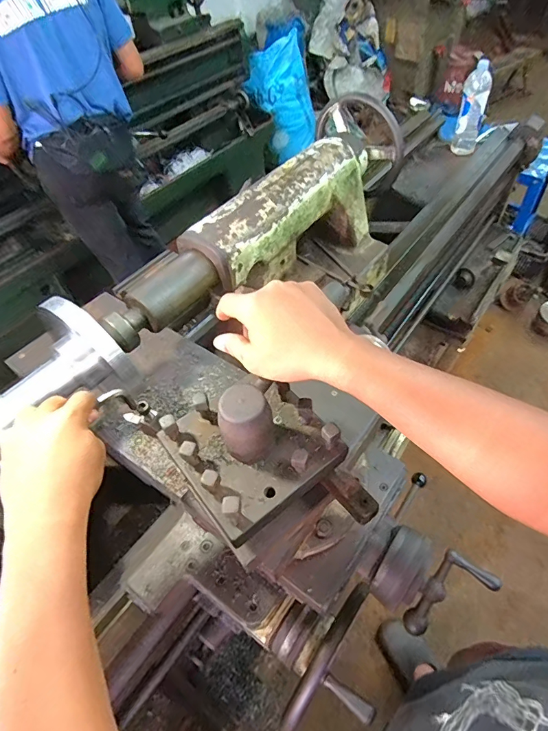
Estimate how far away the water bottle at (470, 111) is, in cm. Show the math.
Edges: (483, 56), (460, 156)
True span ≈ 34.8 cm
Apparent span = √((483 − 460)² + (156 − 56)²) = 103 px
Focal length ≈ 420 px
Distance = focal length × true span / apparent span = 420 × 34.8 / 103 = 141.9 cm
